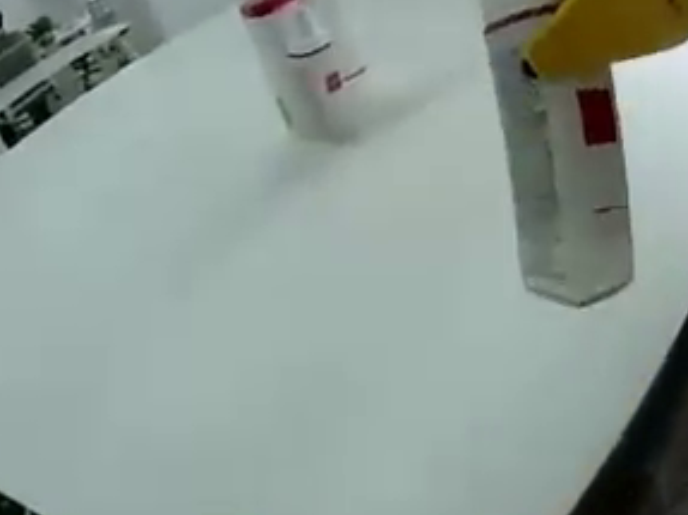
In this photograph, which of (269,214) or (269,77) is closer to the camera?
(269,214)

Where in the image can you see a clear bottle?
[569, 164]

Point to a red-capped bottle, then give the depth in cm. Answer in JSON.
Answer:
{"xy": [296, 68], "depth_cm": 37.1}

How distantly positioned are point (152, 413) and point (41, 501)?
89 millimetres

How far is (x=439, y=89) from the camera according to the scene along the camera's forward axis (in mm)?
438

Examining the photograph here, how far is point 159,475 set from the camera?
0.723 feet

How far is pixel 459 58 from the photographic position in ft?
1.59

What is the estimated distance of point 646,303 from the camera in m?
0.21

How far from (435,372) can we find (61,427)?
0.743 ft

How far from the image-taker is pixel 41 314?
364mm

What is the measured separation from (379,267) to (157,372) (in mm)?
142

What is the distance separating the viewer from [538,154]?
125 mm

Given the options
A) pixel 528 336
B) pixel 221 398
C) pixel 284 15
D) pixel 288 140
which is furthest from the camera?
pixel 288 140

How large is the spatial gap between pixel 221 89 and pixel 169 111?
3.08 inches

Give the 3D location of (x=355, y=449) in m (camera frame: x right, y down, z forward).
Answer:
(0.005, 0.081, 0.204)

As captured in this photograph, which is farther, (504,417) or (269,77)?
(269,77)

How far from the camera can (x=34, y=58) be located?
3.10 m

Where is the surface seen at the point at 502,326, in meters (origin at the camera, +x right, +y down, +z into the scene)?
(0.074, 0.032, 0.229)

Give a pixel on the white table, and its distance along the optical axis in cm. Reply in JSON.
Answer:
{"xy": [180, 331], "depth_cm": 29.3}

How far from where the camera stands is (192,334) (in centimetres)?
28.8
